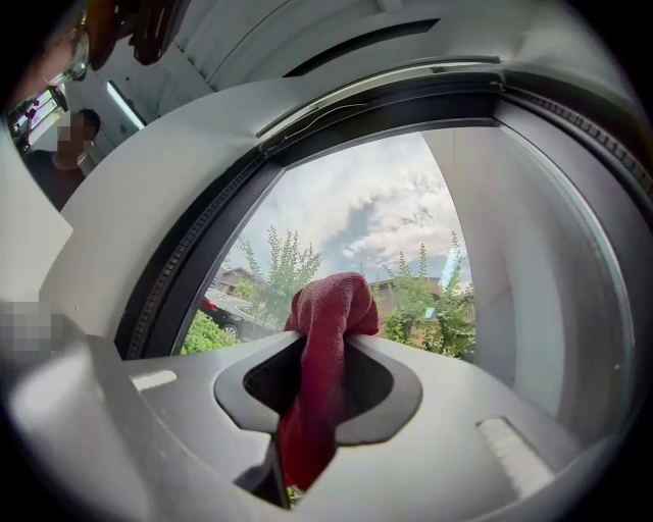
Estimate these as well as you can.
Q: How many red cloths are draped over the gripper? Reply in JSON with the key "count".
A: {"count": 1}
Q: Determine whether the surface at (249, 179) or the surface at (315, 396) is closer to the camera.
A: the surface at (315, 396)
Q: What distance separates the surface at (423, 368) from the camera? Round it.
A: 0.05 metres
Q: How much farther than the surface at (360, 305) is the surface at (229, 226) from the camera? Round it.
A: 0.27 metres
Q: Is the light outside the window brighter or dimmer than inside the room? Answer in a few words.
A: Brighter outside.
Q: The surface at (268, 169) closer than the cloth at (324, 357)? Yes or no?
A: no
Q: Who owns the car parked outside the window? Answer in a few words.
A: Can't tell from the photo.
